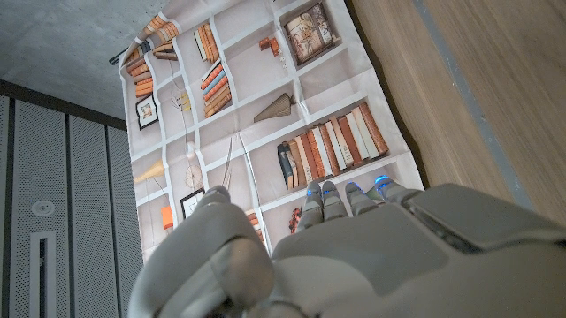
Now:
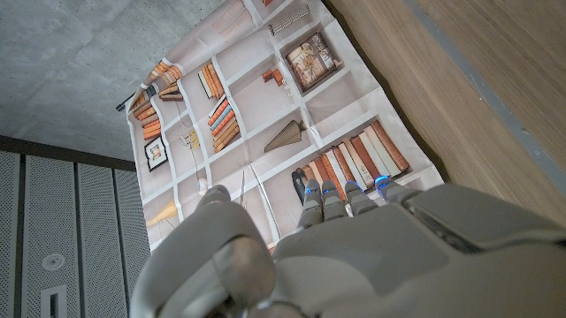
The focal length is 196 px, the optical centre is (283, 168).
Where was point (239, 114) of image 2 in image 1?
[232, 81]
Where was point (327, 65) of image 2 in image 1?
[325, 40]
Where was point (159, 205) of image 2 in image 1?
[147, 163]
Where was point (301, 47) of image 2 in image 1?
[301, 17]
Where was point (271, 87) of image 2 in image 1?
[266, 56]
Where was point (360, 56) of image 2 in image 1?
[358, 34]
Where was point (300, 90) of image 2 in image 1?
[295, 63]
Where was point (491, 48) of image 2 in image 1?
[464, 30]
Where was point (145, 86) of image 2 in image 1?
[140, 40]
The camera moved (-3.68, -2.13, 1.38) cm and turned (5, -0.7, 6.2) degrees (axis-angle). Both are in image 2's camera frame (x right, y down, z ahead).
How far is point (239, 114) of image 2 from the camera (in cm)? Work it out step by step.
Match in image 1: (232, 81)
Lens distortion: small, but non-square pixels can throw off triangulation
Estimated depth ~ 64.9 cm
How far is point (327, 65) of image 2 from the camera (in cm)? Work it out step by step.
Match in image 1: (325, 40)
Lens distortion: small, but non-square pixels can throw off triangulation
Estimated depth ~ 56.3 cm
